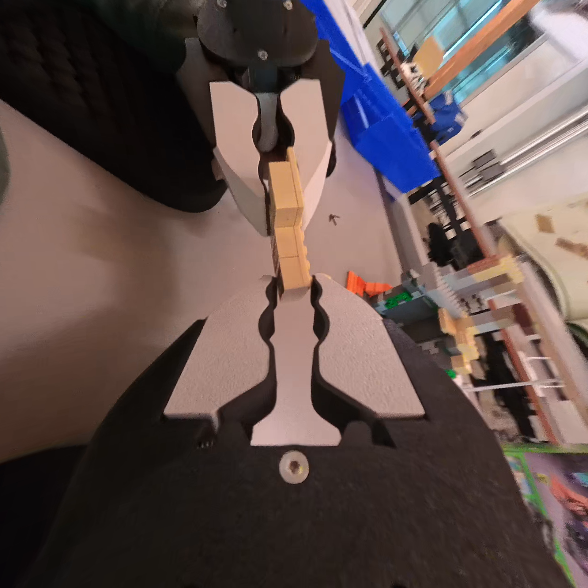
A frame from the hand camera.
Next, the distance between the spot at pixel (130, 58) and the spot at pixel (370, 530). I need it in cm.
About 33.5 cm apart.
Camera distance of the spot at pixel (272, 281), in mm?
It's roughly 122 mm from the lens.
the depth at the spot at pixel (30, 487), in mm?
About 96 mm.
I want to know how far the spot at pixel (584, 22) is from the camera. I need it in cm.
350.2 cm or so.
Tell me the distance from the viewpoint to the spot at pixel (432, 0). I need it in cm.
The camera is 462.2 cm from the spot at pixel (432, 0).
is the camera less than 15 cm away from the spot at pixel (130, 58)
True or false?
false
